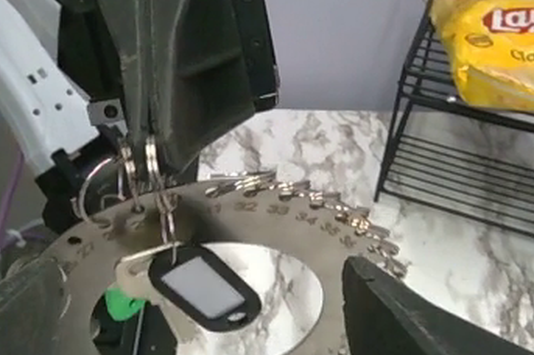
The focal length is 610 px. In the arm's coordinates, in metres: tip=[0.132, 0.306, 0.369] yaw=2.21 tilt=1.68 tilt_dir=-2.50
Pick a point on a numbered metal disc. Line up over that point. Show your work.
Numbered metal disc: pixel (273, 215)
Going straight down, the gripper lands: below the image
Offset right in the image ≈ 0.022 m
Offset up in the image ≈ 0.036 m
Image right, in the arm's axes = (cos(yaw), sin(yaw)) = (cos(2.21), sin(2.21)) = (-0.597, 0.803)
Image up, in the arm's axes = (-sin(yaw), cos(yaw)) = (-0.803, -0.597)
Move = offset right × image right + offset up × image up = 0.022 × (-0.597, 0.803) + 0.036 × (-0.803, -0.597) = (-0.042, -0.004) m
Target = tip + move = (0.132, 0.306) + (-0.042, -0.004) = (0.090, 0.302) m
Distance to move = √((-0.042)² + (-0.004)²) = 0.042 m
Lined up already (within 0.02 m)? 0.042 ≥ 0.02, so no
